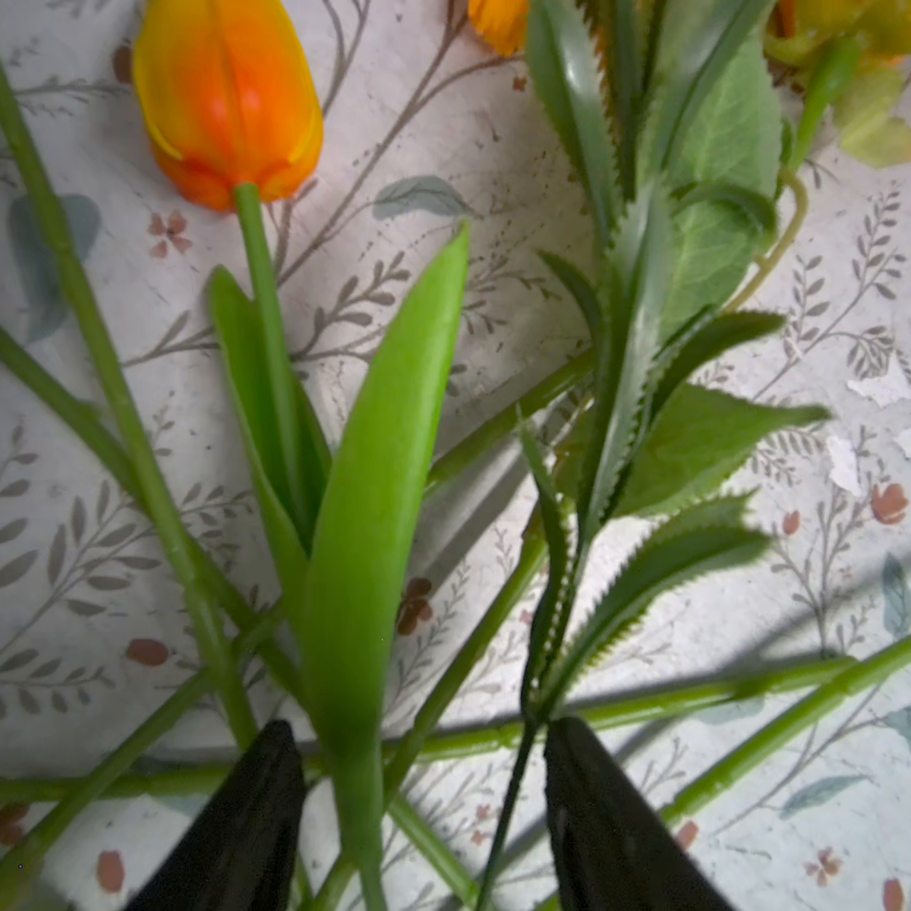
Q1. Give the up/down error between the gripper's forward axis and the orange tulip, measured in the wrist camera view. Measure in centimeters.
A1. up: 10.1

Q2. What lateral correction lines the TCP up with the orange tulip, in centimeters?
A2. left: 3.6

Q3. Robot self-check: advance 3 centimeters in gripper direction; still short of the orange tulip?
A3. Yes.

